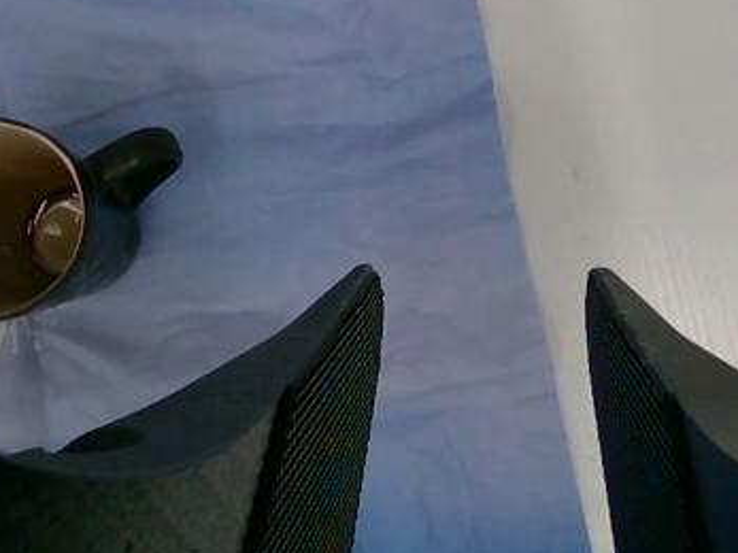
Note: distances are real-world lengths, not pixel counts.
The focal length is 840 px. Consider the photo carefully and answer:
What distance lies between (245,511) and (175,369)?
29.7 centimetres

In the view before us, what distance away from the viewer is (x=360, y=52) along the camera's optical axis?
1.180 feet

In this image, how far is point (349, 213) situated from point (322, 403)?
10.22 inches

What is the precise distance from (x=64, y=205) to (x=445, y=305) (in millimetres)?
163

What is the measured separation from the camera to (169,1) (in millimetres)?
368

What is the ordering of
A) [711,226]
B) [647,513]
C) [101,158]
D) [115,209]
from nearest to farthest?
[647,513]
[101,158]
[115,209]
[711,226]

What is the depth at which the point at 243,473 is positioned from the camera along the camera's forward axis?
74 millimetres

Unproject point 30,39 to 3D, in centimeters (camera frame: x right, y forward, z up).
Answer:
(-14.3, 37.0, 10.2)

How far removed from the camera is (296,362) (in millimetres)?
104

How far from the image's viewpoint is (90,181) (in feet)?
0.974

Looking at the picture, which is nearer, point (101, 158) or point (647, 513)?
point (647, 513)

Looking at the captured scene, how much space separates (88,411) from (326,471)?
0.917 feet

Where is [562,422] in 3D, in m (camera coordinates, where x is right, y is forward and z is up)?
(0.081, 0.350, -0.061)

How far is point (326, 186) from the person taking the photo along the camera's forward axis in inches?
14.20

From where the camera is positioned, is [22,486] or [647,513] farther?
[647,513]

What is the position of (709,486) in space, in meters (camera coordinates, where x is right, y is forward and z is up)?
(0.027, 0.066, -0.017)

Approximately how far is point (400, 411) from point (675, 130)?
0.555 ft

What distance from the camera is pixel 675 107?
34.8cm

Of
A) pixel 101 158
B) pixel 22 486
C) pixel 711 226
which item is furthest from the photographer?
pixel 711 226

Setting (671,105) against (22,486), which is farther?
(671,105)

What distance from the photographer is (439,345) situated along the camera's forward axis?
35.4 centimetres

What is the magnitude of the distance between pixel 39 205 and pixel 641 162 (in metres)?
0.253

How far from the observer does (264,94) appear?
0.364 meters
